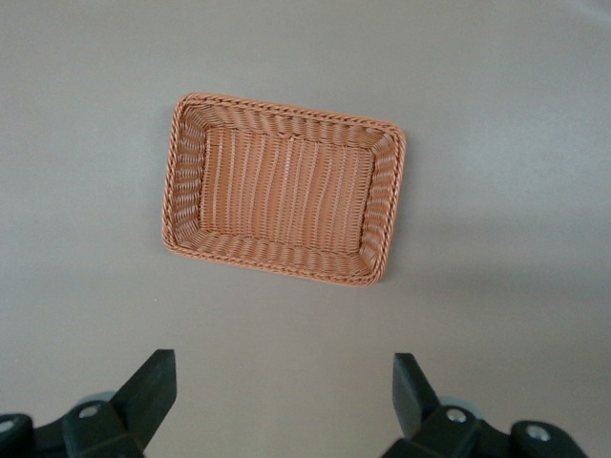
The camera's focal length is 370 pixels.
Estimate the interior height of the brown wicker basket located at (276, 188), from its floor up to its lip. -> Roughly 59 mm
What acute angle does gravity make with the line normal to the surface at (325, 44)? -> Roughly 0°
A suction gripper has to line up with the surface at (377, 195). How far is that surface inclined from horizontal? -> Roughly 66°
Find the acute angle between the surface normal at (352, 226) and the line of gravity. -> Roughly 1°
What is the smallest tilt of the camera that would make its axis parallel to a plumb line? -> Roughly 8°
